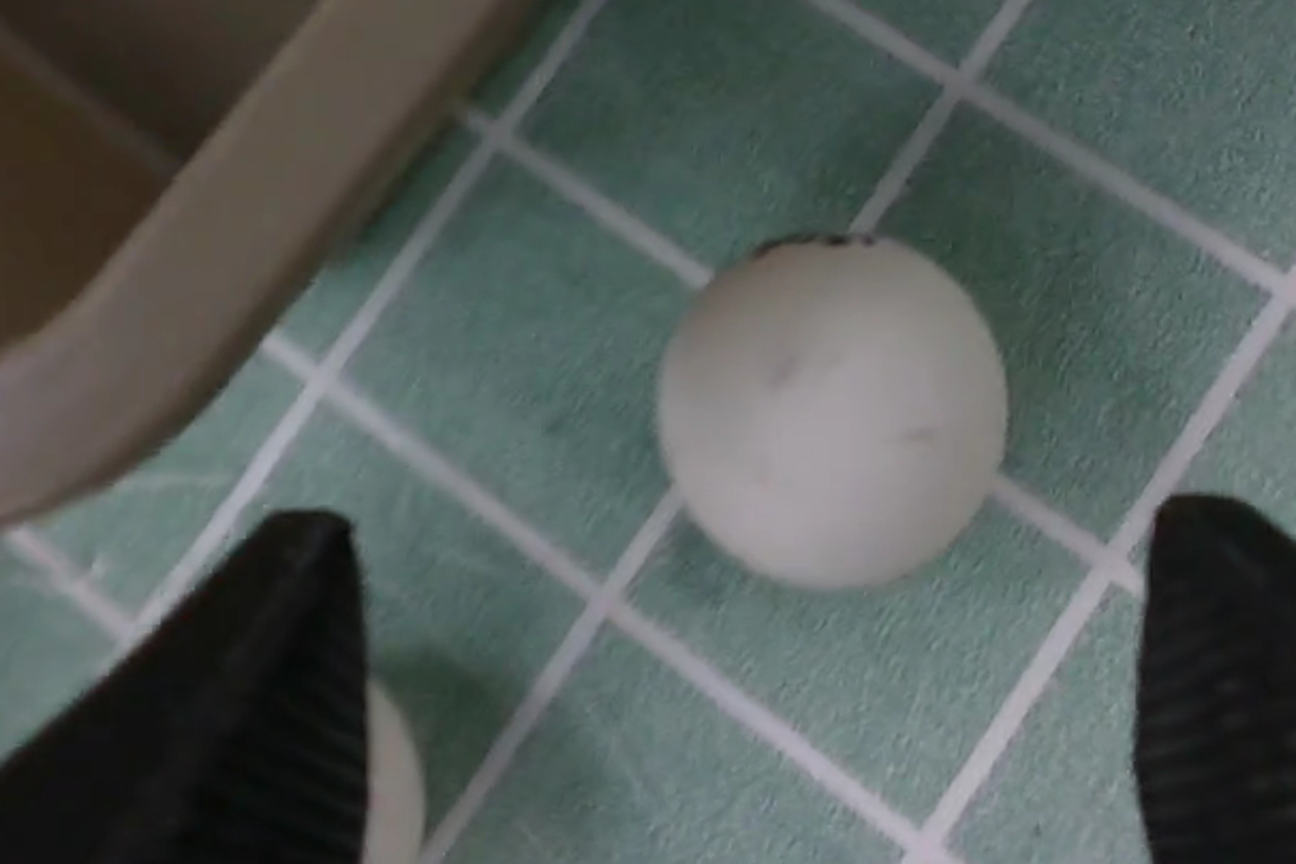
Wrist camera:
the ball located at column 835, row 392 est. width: 0.040 meters
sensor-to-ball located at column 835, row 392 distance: 0.215 meters
